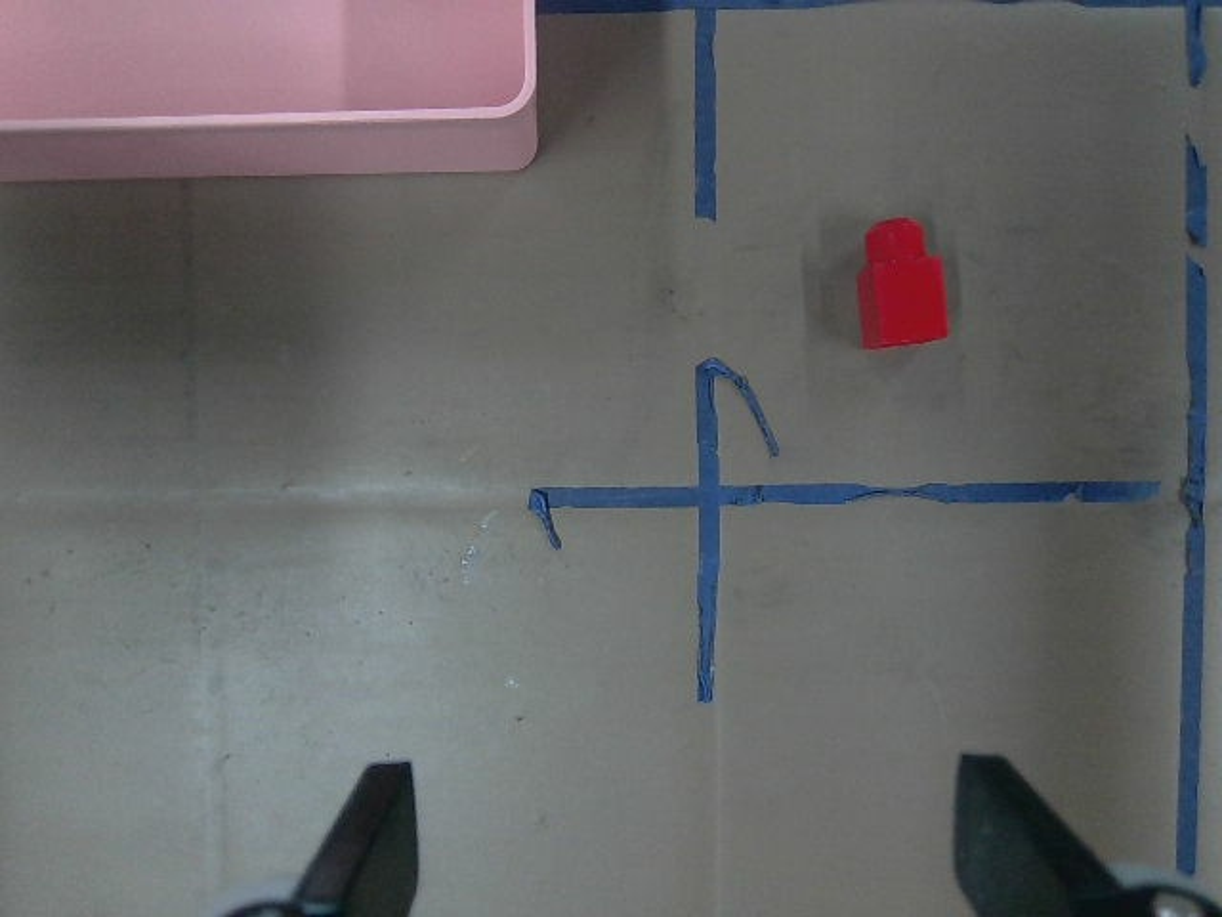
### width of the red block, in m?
About 0.037m, judging by the image.

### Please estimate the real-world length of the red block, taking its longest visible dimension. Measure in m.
0.058m, roughly.

